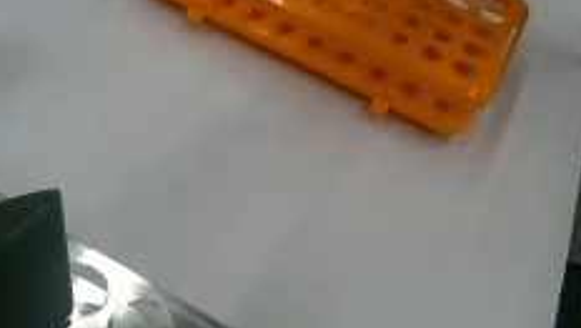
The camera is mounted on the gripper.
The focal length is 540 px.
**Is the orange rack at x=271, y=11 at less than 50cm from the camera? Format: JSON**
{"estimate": true}

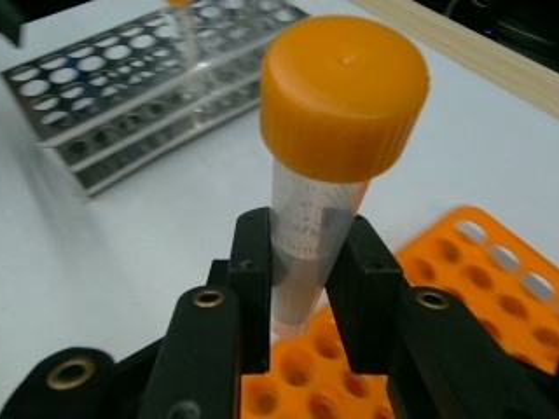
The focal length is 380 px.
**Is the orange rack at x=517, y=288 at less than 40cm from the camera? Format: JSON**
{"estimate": true}

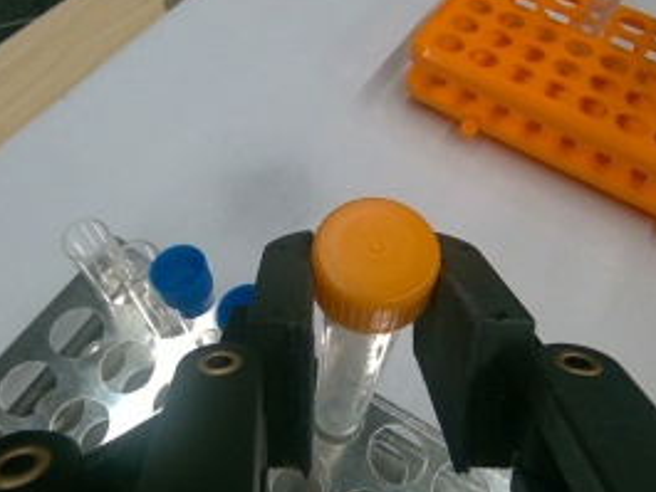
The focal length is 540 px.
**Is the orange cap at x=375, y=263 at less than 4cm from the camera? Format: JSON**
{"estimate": false}

